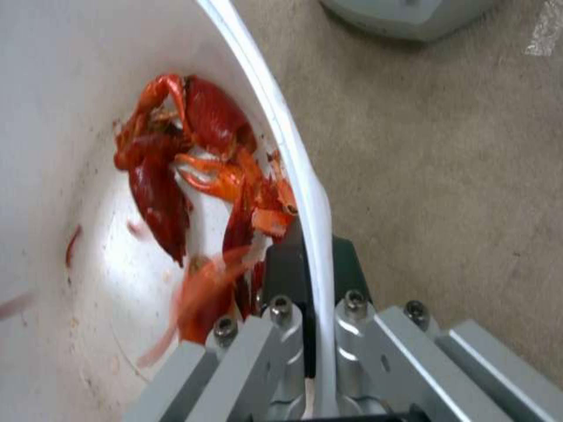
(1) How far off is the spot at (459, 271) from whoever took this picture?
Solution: The depth is 655 mm.
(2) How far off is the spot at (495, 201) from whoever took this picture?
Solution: The depth is 630 mm.
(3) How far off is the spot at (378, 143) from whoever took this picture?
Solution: The depth is 734 mm.
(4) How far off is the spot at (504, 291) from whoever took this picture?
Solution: The depth is 622 mm.
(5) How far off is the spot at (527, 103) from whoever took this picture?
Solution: The depth is 603 mm.
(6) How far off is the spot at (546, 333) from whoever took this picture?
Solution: The depth is 598 mm.
